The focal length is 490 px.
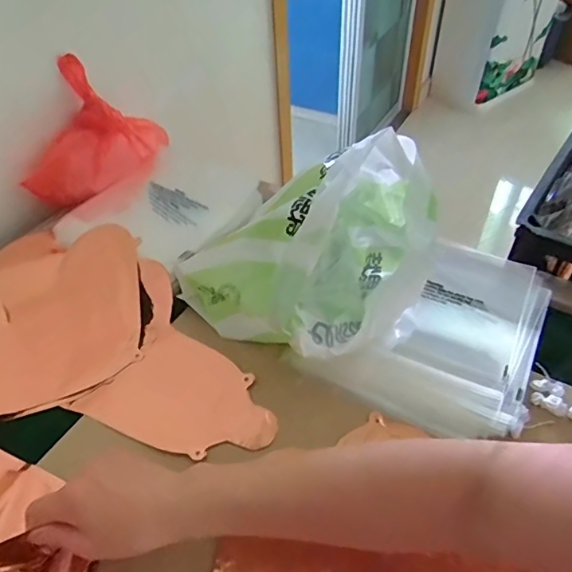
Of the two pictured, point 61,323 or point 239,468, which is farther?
point 61,323

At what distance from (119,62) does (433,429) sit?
3.688ft

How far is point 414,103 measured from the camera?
2.718m

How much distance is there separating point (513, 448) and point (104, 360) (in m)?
0.414

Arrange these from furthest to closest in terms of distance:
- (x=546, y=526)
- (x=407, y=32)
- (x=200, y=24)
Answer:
(x=407, y=32) → (x=200, y=24) → (x=546, y=526)

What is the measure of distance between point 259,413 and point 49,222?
42.3cm

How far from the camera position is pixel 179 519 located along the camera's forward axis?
0.346 metres

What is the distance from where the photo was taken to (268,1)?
3.738 feet

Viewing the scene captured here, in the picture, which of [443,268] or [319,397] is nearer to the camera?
[319,397]

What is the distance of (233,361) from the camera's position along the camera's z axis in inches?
20.70

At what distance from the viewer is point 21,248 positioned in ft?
2.150

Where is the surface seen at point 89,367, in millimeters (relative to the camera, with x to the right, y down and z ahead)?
(-216, 90, 539)

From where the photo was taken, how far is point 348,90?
2128 mm

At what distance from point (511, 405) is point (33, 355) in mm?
506

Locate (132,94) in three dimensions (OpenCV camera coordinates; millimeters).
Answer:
(-387, -484, 1237)

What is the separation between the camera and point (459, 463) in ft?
1.066

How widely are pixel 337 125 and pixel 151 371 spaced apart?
1901 mm

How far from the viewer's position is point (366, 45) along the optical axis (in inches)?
79.14

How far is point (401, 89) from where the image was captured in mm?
2515

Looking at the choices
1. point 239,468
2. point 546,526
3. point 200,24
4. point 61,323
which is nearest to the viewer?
point 546,526

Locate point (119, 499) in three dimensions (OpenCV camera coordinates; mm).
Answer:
(-120, 154, 353)

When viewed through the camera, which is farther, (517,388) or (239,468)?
(517,388)

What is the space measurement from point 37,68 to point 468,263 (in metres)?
0.681
